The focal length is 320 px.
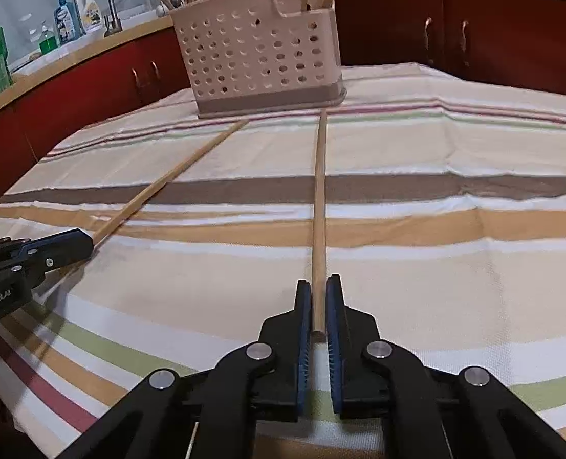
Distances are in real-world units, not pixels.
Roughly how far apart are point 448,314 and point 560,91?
0.60 metres

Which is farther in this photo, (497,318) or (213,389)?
(497,318)

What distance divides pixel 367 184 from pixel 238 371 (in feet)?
0.49

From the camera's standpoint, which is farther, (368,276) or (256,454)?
(368,276)

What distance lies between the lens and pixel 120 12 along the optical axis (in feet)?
3.76

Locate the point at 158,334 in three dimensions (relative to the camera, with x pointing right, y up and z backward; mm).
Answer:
(-62, -52, -140)

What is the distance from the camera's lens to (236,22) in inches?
10.82

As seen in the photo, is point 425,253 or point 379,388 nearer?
point 379,388

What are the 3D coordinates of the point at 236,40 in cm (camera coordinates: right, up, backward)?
(-5.5, 20.1, -29.0)

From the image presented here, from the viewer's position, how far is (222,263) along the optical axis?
17.0 centimetres

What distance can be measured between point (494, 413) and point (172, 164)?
0.30m

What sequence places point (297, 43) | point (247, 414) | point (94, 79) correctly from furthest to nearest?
point (94, 79)
point (297, 43)
point (247, 414)

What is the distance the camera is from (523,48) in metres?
0.39

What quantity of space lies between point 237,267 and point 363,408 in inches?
4.28

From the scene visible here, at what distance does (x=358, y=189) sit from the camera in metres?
0.19

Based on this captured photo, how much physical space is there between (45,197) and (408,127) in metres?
0.42

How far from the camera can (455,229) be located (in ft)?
0.48

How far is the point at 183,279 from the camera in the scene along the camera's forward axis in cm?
16.6

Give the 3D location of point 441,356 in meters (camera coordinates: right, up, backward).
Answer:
(0.060, -0.050, -0.103)

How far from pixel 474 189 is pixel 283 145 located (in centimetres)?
16.0

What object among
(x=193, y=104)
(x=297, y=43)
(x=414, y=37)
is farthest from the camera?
(x=414, y=37)

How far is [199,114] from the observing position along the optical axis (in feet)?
1.24

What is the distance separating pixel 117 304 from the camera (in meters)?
0.16
